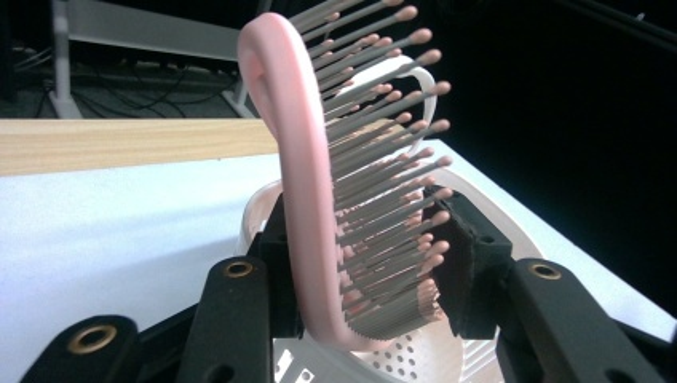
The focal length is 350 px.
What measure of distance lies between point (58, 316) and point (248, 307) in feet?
0.535

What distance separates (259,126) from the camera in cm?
41.7

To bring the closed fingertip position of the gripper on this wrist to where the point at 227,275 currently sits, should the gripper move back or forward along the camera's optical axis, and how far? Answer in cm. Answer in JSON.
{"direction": "back", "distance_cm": 4.4}

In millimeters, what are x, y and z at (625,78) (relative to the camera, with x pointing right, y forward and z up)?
(821, 985, 324)

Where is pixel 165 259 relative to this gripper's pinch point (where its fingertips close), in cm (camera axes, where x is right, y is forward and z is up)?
(-11.5, 9.7, -3.4)

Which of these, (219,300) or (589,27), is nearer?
(219,300)

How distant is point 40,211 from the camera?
20.2 centimetres

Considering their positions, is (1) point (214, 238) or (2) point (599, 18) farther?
(2) point (599, 18)

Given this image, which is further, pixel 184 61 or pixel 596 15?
pixel 184 61

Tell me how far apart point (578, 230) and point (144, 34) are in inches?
68.69

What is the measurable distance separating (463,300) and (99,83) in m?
1.864

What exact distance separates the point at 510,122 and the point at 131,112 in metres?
1.493

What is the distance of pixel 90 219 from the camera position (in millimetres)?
211

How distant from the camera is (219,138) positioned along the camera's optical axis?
1.204 feet

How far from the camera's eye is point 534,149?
3.814ft

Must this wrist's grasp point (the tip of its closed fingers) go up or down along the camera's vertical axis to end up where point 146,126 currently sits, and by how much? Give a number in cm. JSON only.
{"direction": "up", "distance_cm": 7.0}

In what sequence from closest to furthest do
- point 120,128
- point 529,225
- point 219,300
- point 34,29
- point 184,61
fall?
point 219,300
point 120,128
point 529,225
point 34,29
point 184,61

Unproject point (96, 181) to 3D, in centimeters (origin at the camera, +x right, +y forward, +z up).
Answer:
(-16.6, 23.5, 0.7)

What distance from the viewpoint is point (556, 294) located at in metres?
0.063

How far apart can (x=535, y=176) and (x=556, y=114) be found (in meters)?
0.210

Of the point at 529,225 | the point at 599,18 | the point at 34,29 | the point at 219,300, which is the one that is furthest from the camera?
the point at 34,29

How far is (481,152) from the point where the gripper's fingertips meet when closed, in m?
1.295

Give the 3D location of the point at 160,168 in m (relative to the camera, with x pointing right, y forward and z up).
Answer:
(-0.139, 0.269, 0.018)

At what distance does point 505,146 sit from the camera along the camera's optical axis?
122.6 centimetres

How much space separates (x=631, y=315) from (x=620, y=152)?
2.801 feet

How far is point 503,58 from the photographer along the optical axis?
119.5 cm

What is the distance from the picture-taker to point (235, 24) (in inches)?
63.02
